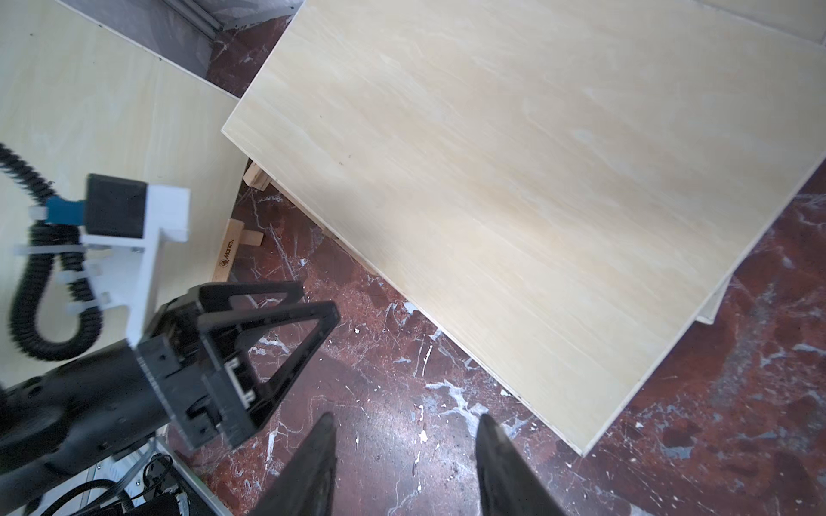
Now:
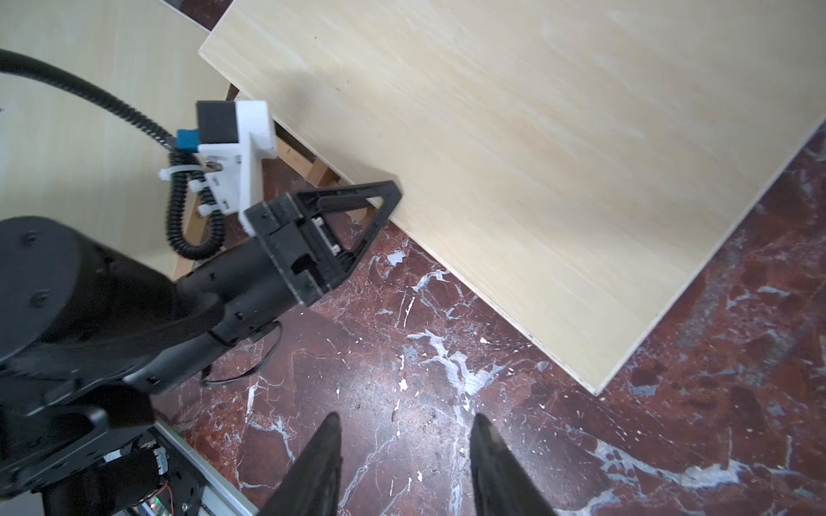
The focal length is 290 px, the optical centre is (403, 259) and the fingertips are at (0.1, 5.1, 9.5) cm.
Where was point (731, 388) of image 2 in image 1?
[774, 454]
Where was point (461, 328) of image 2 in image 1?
[480, 379]
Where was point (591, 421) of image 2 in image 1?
[622, 484]
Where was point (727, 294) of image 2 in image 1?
[760, 351]
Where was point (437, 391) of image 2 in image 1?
[458, 444]
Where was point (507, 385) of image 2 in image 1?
[530, 440]
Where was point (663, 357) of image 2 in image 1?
[695, 417]
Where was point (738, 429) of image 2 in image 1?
[786, 499]
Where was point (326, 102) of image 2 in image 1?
[331, 174]
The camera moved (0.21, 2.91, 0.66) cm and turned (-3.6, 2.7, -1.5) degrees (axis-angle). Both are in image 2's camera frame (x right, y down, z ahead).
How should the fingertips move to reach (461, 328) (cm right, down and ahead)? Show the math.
Match in image 1: (480, 379)
Lens distortion: small, but non-square pixels can throw off triangulation
Depth ≈ 28.2 cm
Right of the camera ≈ 5.6 cm
Down from the camera ≈ 6.2 cm
Offset = (right, down, depth) − fingertips = (5.6, 6.2, 28.2) − (0.1, 5.1, 9.5) = (5.5, 1.1, 18.7) cm
Between the fingers? no
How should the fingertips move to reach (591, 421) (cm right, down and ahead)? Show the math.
Match in image 1: (622, 484)
Lens distortion: small, but non-square pixels can throw off triangulation
Depth ≈ 23.5 cm
Right of the camera ≈ 15.2 cm
Down from the camera ≈ 12.3 cm
Offset = (right, down, depth) − fingertips = (15.2, 12.3, 23.5) − (0.1, 5.1, 9.5) = (15.1, 7.2, 14.0) cm
Between the fingers? no
